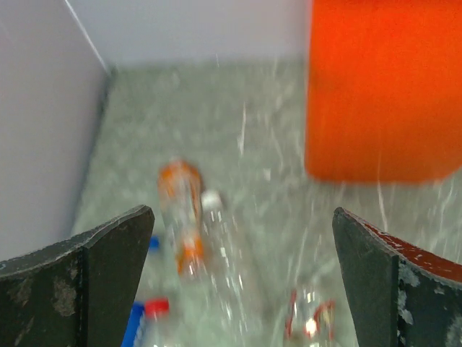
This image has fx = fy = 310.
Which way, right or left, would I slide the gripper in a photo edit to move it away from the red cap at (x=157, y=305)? right
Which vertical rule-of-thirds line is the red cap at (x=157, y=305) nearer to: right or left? left
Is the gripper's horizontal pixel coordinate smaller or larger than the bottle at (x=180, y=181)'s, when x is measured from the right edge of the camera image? smaller
